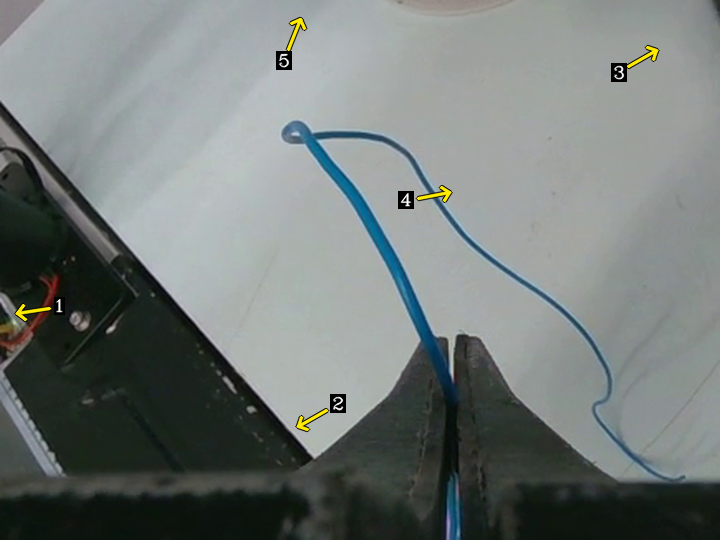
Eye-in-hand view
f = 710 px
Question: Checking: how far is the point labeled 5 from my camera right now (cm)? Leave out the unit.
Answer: 55.7

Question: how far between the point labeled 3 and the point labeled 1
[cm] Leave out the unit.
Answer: 48.4

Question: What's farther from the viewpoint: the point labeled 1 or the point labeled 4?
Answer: point labeled 1

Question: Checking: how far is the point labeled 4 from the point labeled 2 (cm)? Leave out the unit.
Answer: 16.8

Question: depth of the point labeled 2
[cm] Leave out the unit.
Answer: 42.9

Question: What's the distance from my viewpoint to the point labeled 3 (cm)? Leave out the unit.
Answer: 41.4

